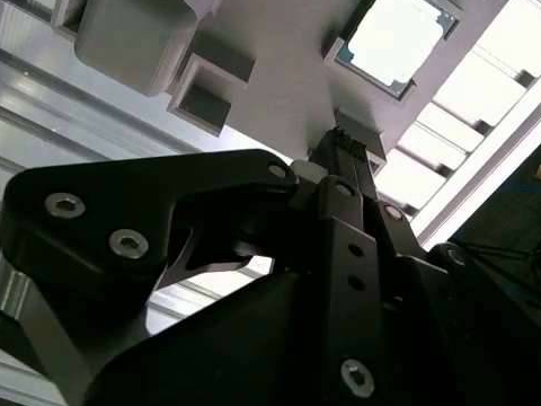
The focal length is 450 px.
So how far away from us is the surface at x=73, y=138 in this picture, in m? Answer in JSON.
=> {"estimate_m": 0.317}
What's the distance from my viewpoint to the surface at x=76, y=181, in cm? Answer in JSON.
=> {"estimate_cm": 8.5}
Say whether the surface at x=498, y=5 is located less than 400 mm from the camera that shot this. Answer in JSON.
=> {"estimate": true}
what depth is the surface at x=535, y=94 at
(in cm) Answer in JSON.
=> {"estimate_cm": 27.5}
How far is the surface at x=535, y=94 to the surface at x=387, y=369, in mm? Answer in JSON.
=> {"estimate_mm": 274}
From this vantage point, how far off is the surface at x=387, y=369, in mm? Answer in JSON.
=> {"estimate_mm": 70}
